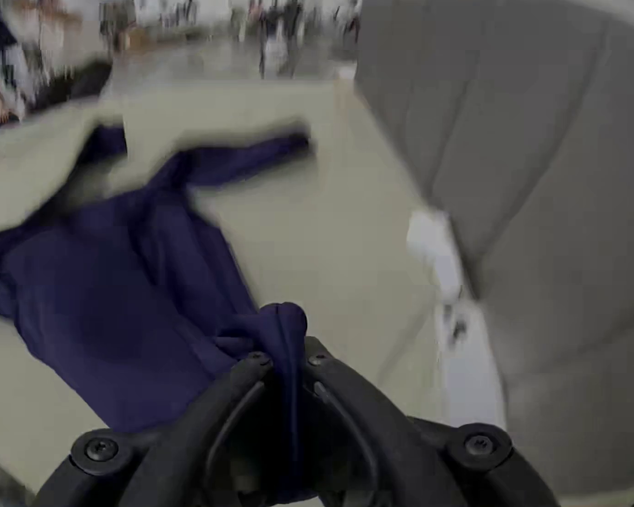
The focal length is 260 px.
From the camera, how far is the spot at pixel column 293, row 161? 0.474 m
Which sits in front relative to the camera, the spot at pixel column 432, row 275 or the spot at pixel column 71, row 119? the spot at pixel column 432, row 275
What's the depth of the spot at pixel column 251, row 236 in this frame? 0.351 m
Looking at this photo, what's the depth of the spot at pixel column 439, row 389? 0.249 m
